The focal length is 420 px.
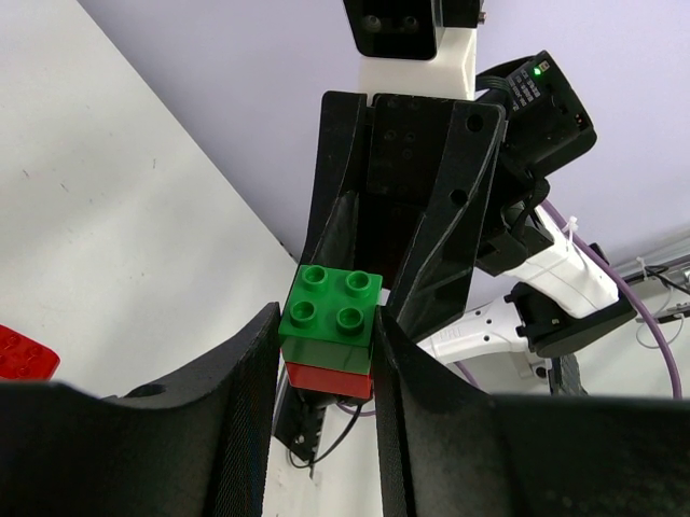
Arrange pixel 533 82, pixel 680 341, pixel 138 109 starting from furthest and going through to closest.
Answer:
pixel 680 341 → pixel 138 109 → pixel 533 82

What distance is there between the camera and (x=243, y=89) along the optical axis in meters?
0.665

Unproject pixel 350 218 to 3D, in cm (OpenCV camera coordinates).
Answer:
(0.4, -2.1, 20.6)

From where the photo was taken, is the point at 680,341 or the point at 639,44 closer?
the point at 639,44

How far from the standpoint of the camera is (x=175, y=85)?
0.668m

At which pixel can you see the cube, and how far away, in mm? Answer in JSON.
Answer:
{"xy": [331, 324], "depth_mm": 138}

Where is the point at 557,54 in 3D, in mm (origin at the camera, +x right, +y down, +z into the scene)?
(306, -295, 595)

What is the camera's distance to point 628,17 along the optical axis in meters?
0.564

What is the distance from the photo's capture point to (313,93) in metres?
0.660

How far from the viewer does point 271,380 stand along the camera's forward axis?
0.124m

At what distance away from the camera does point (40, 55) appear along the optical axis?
49.3 cm

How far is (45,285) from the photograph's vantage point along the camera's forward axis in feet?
1.286

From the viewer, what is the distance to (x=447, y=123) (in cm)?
19.1

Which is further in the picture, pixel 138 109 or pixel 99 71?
pixel 138 109

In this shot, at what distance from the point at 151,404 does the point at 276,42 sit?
661mm

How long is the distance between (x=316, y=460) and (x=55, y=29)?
2.212ft

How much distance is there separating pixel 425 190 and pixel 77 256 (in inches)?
15.28

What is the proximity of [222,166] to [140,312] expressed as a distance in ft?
1.176
